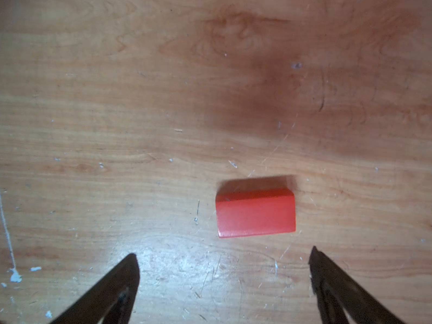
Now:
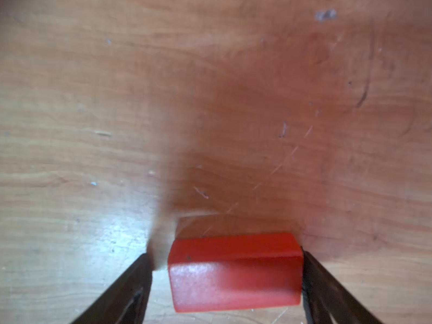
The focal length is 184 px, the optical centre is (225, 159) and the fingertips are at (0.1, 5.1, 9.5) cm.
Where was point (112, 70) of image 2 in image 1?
[186, 96]
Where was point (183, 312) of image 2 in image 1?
[224, 236]
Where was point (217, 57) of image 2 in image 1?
[241, 88]
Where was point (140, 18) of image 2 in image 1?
[202, 71]
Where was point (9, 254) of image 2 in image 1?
[114, 207]
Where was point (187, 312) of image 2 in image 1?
[226, 238]
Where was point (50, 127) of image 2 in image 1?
[150, 127]
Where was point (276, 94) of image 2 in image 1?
[274, 105]
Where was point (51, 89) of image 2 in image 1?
[153, 107]
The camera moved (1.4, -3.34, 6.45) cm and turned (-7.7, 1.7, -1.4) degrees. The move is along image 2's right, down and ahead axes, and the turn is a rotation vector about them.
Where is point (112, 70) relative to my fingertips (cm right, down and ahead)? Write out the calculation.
In image 1: (186, 96)
Lens distortion: small
With the camera's turn undone = (186, 96) rotated by (7.7, -1.7, 1.4) degrees = (180, 65)
Shift in x = 180 - 112 = 68 px
Pixels from centre = 180 - 225 = -45 px
Depth = (focal length · move right - pixels from centre · move ahead) / shift = (184 · 1.4 - (-45) · 6.45) / 68 = (257.6 - (-290.25)) / 68 = 547.85 / 68 = 8.1 cm
Right of the camera ≈ -4.9 cm
Down from the camera ≈ -3.7 cm
From the fingertips = (right, down, depth) - fingertips = (-4.9, -3.7, 8.1) - (0.1, 5.1, 9.5) = (-5.0, -8.8, -1.4) cm
Would the fingertips close on that exact spot? no
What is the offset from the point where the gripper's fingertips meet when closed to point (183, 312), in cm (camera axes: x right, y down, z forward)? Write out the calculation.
In image 1: (224, 236)
Lens distortion: small
With the camera's turn undone = (224, 236) rotated by (7.7, -1.7, 1.4) degrees = (217, 208)
Shift in y = 208 - 312 = -104 px
Pixels from centre = 208 - 159 = 49 px
Depth = (focal length · move down - pixels from centre · move ahead) / shift = (184 · (-3.34) - 49 · 6.45) / (-104) = (-614.56 - 316.05) / (-104) = -930.61 / (-104) = 8.9 cm
Right of the camera ≈ -2.1 cm
Down from the camera ≈ 7.0 cm
From the fingertips = (right, down, depth) - fingertips = (-2.1, 7.0, 8.9) - (0.1, 5.1, 9.5) = (-2.2, 1.9, -0.6) cm
Would the fingertips close on that exact spot? maybe
